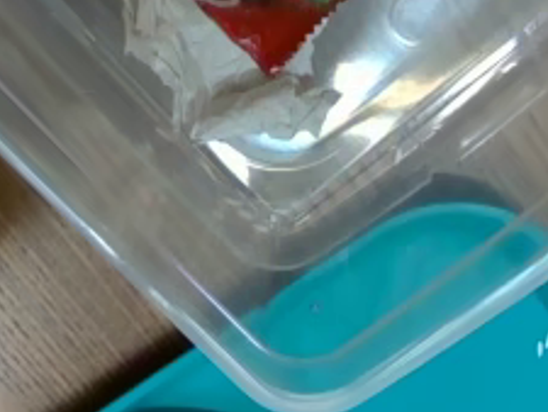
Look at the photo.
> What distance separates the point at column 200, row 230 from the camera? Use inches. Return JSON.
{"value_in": 10.7}
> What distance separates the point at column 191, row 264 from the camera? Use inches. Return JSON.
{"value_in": 10.7}
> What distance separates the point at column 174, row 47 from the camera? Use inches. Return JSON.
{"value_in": 8.8}
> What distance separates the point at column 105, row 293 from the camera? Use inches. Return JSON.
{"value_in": 11.2}
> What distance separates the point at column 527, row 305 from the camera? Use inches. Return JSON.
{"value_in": 11.5}
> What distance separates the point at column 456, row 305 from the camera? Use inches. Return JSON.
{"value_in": 7.1}
